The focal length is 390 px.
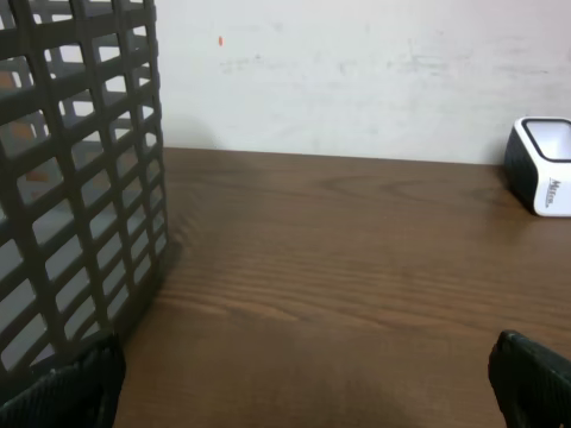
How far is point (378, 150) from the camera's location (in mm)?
597

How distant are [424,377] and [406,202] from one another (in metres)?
0.253

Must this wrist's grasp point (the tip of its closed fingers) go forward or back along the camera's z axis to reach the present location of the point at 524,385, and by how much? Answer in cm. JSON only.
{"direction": "back", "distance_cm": 1.7}

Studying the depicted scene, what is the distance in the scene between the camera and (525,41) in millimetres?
486

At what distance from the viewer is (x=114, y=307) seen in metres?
0.280

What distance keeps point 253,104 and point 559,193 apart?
0.427m

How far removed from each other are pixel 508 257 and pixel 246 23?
0.449m

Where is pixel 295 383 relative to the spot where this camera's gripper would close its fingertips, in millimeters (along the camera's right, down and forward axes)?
(3, 86, 176)

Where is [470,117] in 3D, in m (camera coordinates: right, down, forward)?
(0.269, -0.141, 0.545)

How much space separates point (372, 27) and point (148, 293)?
43.3 cm

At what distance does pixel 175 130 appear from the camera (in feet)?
2.106

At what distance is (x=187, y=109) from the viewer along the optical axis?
62.0 centimetres

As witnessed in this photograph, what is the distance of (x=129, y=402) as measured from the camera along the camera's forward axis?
0.859 ft

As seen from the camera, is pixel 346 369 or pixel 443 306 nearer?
pixel 346 369

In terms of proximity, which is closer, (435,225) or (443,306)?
(443,306)

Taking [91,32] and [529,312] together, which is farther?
[529,312]

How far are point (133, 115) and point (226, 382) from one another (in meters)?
0.191

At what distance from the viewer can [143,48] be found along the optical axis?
0.254m

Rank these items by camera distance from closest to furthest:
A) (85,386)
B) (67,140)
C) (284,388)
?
(85,386)
(67,140)
(284,388)

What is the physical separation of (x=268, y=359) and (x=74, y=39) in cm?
23.3

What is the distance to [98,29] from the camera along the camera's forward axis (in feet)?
0.666

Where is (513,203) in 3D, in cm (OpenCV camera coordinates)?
(28.9, -1.3, 47.3)

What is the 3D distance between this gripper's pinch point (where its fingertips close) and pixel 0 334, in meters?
0.147

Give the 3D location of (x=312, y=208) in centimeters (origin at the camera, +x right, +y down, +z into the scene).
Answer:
(3.3, -0.6, 47.2)

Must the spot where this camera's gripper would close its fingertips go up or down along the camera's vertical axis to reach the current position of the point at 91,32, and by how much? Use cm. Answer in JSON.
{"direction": "up", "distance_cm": 12.5}

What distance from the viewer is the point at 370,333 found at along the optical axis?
30.6 cm

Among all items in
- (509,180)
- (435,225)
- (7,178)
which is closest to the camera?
(7,178)
